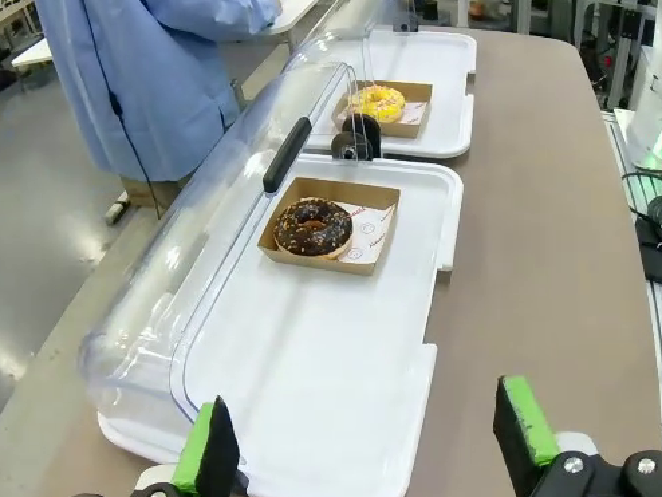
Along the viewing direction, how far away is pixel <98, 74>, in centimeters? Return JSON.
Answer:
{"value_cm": 81.5}
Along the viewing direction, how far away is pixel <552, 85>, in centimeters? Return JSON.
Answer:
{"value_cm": 82.4}
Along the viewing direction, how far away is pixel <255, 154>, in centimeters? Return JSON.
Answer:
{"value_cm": 41.9}
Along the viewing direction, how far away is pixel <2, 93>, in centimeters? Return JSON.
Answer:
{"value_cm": 363.3}
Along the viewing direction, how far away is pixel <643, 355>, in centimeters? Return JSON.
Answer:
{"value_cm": 43.5}
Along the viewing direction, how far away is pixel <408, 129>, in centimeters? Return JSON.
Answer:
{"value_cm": 70.6}
